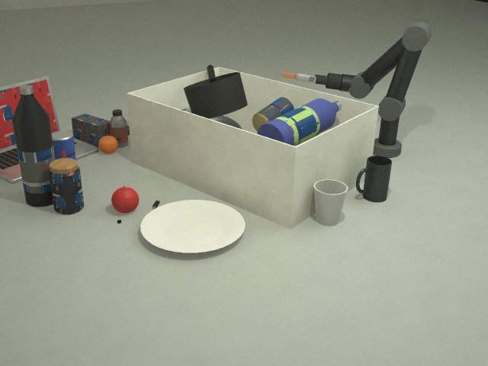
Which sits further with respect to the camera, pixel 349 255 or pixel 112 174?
pixel 112 174

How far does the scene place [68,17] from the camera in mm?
3835

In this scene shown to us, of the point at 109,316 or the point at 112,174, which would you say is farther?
the point at 112,174

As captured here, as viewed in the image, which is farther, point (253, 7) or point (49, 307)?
point (253, 7)

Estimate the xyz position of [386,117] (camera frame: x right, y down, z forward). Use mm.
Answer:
(443, -204, 1787)

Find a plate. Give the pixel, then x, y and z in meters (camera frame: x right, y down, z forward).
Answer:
[192, 226], at (-0.127, 0.107, 1.428)

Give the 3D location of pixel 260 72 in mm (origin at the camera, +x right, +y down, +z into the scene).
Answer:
(77, -522, 2714)

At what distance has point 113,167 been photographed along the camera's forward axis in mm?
1737

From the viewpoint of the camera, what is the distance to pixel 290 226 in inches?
56.15

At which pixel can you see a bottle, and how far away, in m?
[33,148], 1.437 m

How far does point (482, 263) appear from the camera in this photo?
1311 millimetres

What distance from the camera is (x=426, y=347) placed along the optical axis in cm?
106.1

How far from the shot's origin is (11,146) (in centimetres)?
182.0

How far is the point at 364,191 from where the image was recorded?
1.563 m

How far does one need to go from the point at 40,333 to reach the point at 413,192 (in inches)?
41.22

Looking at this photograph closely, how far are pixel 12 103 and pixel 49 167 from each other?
0.442 m

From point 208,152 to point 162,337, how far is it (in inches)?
23.27

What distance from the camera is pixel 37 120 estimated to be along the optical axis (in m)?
1.416

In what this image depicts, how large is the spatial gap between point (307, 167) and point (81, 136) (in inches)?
33.81
